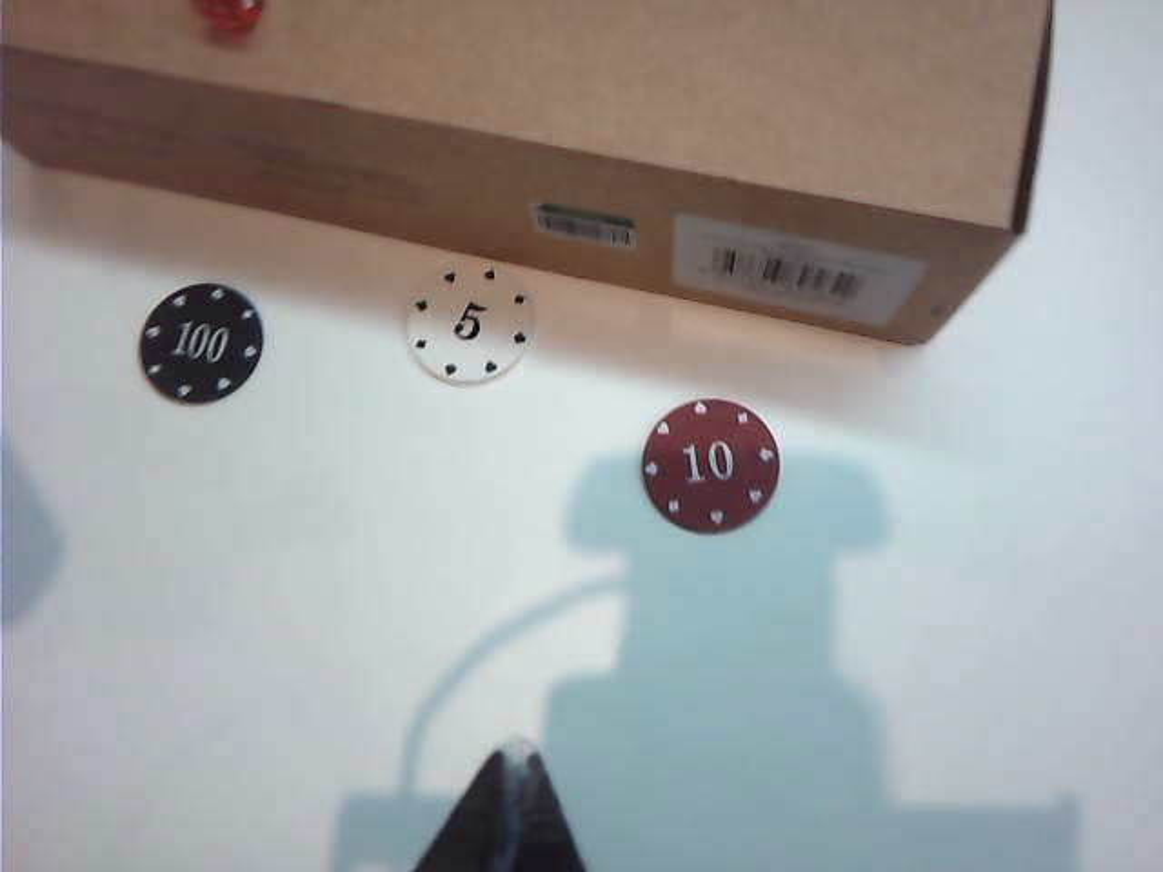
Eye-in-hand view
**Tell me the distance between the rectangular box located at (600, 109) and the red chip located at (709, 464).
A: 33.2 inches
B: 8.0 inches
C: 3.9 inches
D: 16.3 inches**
C

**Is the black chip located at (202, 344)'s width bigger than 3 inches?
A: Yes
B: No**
B

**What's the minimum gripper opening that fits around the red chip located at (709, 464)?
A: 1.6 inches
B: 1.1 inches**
A

